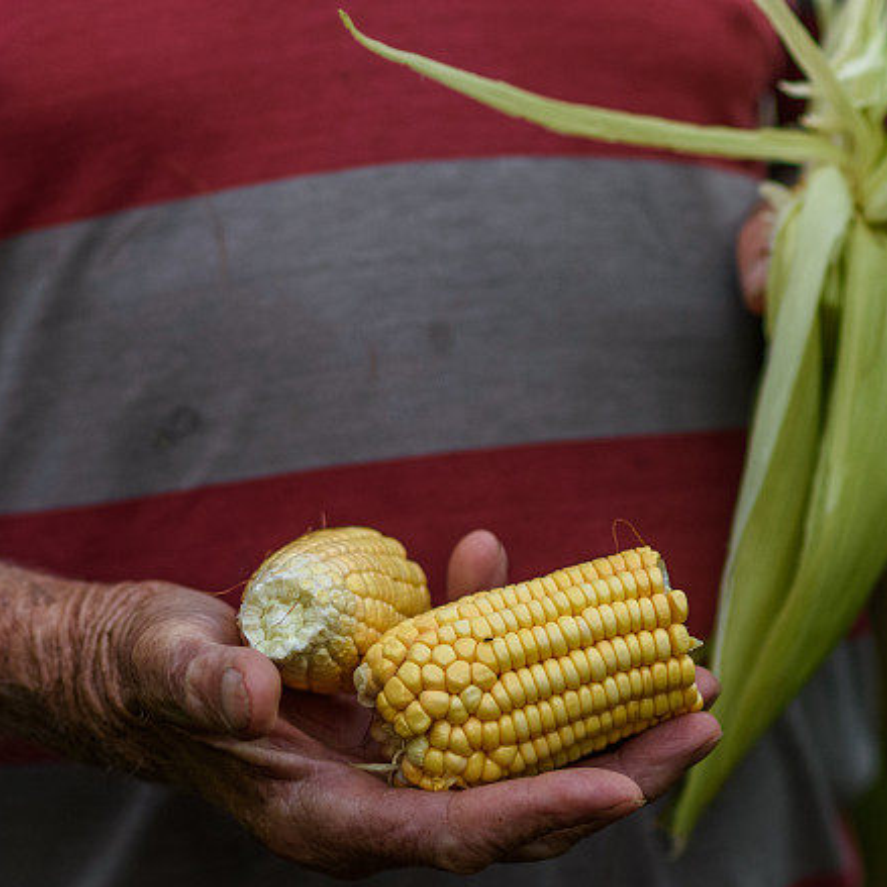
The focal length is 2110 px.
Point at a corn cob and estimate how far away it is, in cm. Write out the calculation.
Position in the image: (534, 673)
Endpoints: (376, 722), (683, 625)
Apparent span = sqrt((683 - 376)**2 + (722 - 625)**2) = 322 px
True span ~ 9.5 cm
Distance = focal length * true span / apparent span = 2110 * 9.5 / 322 = 62.3 cm
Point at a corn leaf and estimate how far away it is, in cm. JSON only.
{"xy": [853, 481], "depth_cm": 73.3}
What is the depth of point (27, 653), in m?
0.670
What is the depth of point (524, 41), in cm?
74.3
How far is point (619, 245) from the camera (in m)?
0.750
